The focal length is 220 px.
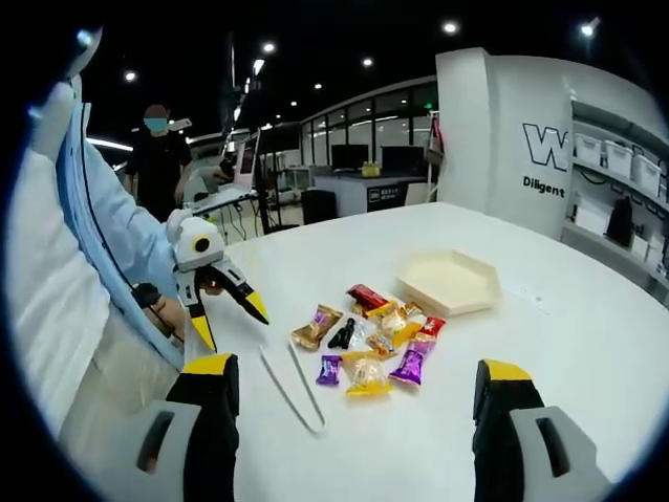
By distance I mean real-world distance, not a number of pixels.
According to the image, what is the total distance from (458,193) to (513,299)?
7.920 feet

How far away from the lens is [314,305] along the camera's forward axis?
37.3 cm

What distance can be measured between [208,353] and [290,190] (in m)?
4.791

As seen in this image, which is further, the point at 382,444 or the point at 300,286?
the point at 300,286

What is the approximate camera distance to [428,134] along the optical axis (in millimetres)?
3111

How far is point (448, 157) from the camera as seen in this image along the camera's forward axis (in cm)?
227.2

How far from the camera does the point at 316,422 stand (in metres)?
0.181

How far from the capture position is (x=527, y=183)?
66.16 inches

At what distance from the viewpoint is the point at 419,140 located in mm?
3301

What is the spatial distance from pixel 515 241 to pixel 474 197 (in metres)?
1.931

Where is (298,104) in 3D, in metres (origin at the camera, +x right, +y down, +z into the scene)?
(-0.956, -3.709, 4.663)

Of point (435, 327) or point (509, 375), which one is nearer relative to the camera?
point (509, 375)

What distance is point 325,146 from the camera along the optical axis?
217.65 inches

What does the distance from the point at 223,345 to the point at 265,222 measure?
2.730 feet

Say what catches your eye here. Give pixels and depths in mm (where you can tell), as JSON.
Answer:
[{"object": "cream hexagonal tray", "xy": [450, 283], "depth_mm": 394}, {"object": "round white table", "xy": [586, 345]}, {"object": "masked person", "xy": [158, 156]}]

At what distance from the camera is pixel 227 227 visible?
11.538 ft

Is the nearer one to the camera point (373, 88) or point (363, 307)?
point (363, 307)

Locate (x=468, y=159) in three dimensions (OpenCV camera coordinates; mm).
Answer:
(1518, -1078, 2067)
